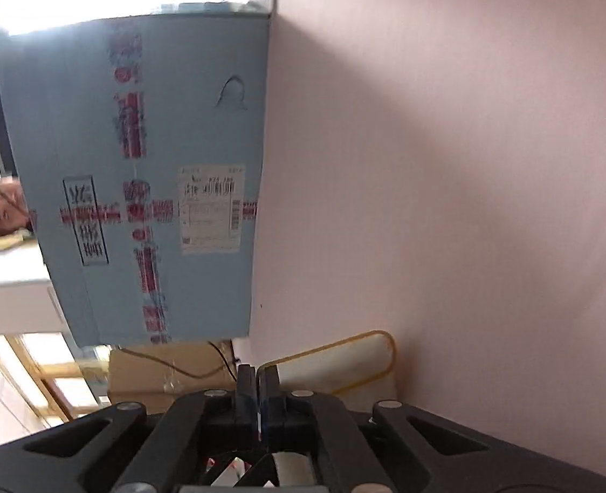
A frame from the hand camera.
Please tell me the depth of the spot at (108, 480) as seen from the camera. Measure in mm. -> 60 mm
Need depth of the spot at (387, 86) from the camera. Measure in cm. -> 17 cm
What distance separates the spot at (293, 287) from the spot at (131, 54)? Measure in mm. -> 267 mm
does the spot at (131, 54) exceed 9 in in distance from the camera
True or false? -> true
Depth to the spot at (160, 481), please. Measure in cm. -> 5 cm
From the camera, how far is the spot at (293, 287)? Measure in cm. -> 34 cm
